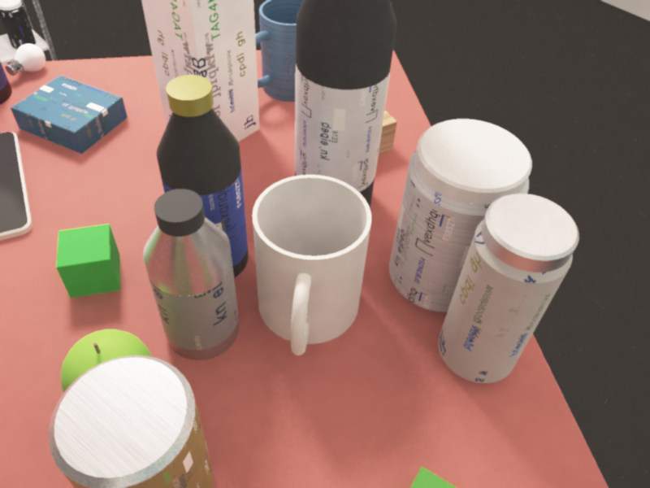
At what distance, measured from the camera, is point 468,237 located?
16.26 inches

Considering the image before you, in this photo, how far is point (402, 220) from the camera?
1.480 ft

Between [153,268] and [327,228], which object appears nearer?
[153,268]

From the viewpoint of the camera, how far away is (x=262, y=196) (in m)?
0.423

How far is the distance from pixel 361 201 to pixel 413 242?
5.4 cm

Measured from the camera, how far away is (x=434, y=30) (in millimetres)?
2684

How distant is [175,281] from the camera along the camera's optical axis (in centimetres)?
37.6

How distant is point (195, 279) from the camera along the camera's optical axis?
377 mm

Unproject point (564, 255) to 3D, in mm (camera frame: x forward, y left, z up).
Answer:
(339, -140, -7)

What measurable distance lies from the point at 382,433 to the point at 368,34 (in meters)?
0.284

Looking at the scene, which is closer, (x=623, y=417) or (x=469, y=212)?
(x=469, y=212)

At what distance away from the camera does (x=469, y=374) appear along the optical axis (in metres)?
0.434

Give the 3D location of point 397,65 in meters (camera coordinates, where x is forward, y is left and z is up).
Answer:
(0.747, -0.094, 0.230)

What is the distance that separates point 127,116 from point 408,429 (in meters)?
0.454

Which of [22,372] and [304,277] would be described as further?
[22,372]

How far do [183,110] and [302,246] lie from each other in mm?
163

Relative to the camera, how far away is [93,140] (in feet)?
2.000
